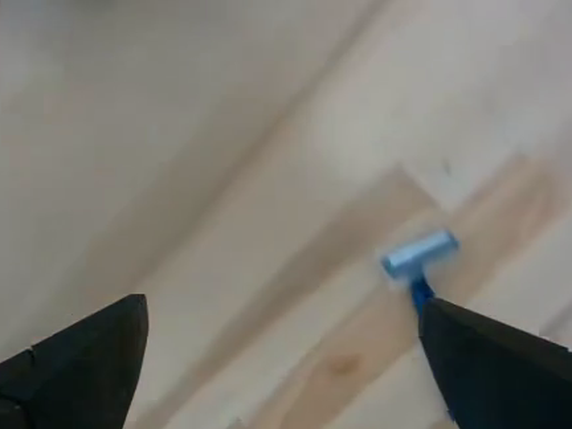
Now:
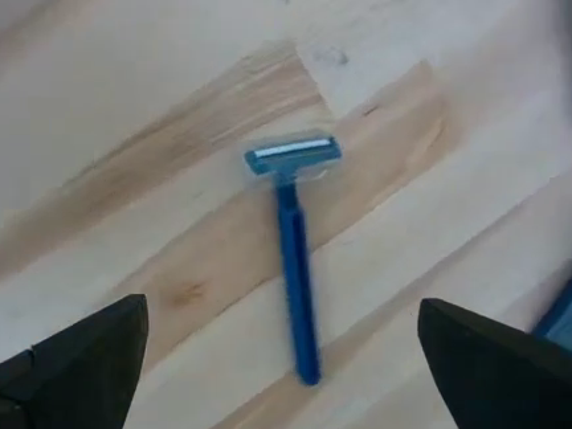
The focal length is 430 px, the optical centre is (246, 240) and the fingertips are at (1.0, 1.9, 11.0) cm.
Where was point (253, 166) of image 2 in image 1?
[389, 268]
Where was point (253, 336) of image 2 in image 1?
[403, 395]
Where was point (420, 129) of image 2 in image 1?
[524, 205]
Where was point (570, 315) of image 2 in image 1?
out of view
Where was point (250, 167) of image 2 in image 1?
[386, 270]
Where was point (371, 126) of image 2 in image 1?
[480, 214]
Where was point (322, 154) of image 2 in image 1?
[443, 249]
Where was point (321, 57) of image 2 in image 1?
[427, 171]
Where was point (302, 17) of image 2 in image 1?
[406, 143]
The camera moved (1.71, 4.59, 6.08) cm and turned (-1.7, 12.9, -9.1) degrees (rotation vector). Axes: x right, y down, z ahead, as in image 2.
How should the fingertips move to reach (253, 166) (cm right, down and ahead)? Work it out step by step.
Match in image 1: (389, 268)
Lens distortion: small
Without the rotation = (389, 268) rotated by (1.7, -12.9, 9.1) degrees = (283, 268)
Parallax in y = 268 - 166 = 102 px
Pixels from centre = 268 - 240 = 28 px
Depth = (focal length · move down - pixels from centre · move ahead) / parallax = (430 · 4.59 - 28 · 6.08) / 102 = (1973.7 - 170.24) / 102 = 1803.46 / 102 = 17.7 cm
Right of the camera = (x - centre x) · depth / focal length = (253 - 246) · 17.7 / 430 = 0.3 cm
Down from the camera = (y - centre y) · depth / focal length = (166 - 240) · 17.7 / 430 = -3.0 cm
From the fingertips = (right, down, depth) - fingertips = (0.3, -3.0, 17.7) - (1.0, 1.9, 11.0) = (-0.7, -4.9, 6.7) cm
If I closed now, would that point be between the fingertips? no
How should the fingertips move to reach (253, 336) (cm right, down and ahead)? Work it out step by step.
Match in image 1: (403, 395)
Lens distortion: small
Without the rotation = (403, 395) rotated by (1.7, -12.9, 9.1) degrees = (276, 388)
Parallax in y = 388 - 336 = 52 px
Pixels from centre = 388 - 240 = 148 px
Depth = (focal length · move down - pixels from centre · move ahead) / parallax = (430 · 4.59 - 148 · 6.08) / 52 = (1973.7 - 899.84) / 52 = 1073.86 / 52 = 20.7 cm
Right of the camera = (x - centre x) · depth / focal length = (253 - 246) · 20.7 / 430 = 0.3 cm
Down from the camera = (y - centre y) · depth / focal length = (336 - 240) · 20.7 / 430 = 4.6 cm
From the fingertips = (right, down, depth) - fingertips = (0.3, 4.6, 20.7) - (1.0, 1.9, 11.0) = (-0.7, 2.7, 9.7) cm
If I closed now, would that point be between the fingertips? no
